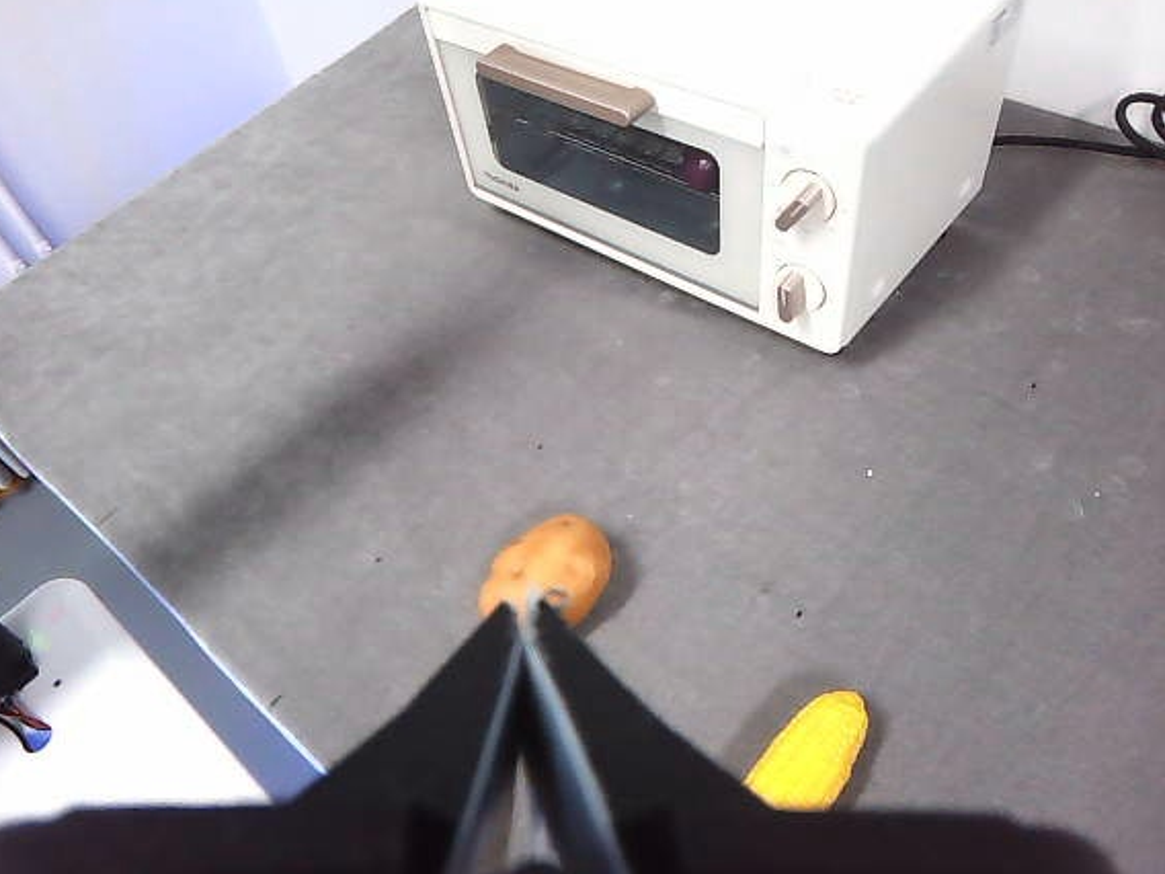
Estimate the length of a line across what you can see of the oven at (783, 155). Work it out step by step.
True size ≈ 41.0 cm
Edge pixels: (458, 155), (989, 155)
Size in pixels = 989 − 458 = 531 px
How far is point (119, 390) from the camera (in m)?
0.770
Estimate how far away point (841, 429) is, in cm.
63.2
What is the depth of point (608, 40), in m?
0.599
